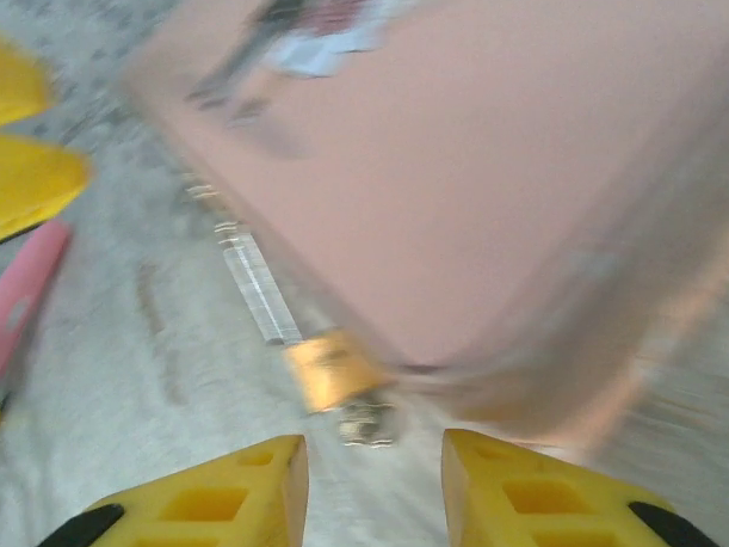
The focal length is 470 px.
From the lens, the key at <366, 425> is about 167 mm away.
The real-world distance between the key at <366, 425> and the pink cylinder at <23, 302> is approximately 296 mm.
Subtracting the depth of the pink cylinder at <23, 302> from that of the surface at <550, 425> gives -195 mm.
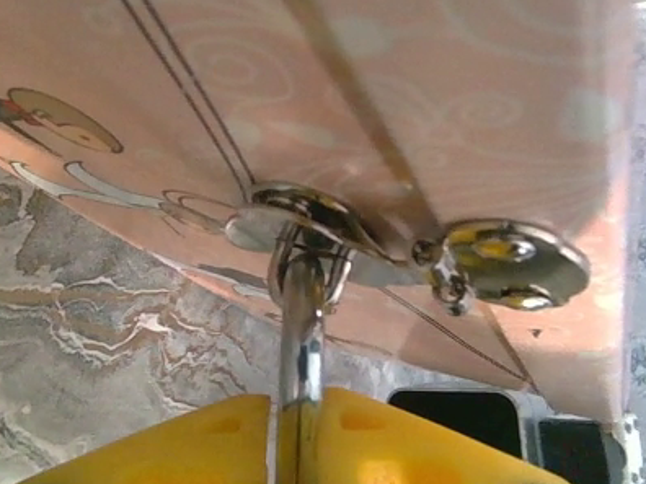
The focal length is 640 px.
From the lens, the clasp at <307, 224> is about 86 mm away.
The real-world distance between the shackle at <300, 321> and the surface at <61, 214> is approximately 49 mm.
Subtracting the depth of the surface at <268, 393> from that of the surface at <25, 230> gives -82 mm.
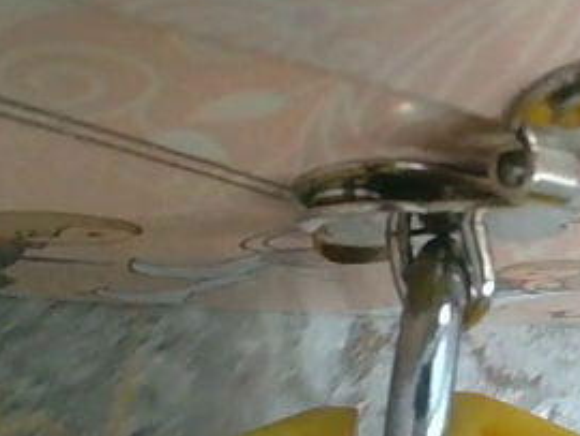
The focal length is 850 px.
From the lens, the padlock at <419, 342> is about 77 mm away.
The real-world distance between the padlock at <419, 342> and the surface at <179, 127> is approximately 30 mm.
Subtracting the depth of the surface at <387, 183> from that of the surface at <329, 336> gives 53 mm.
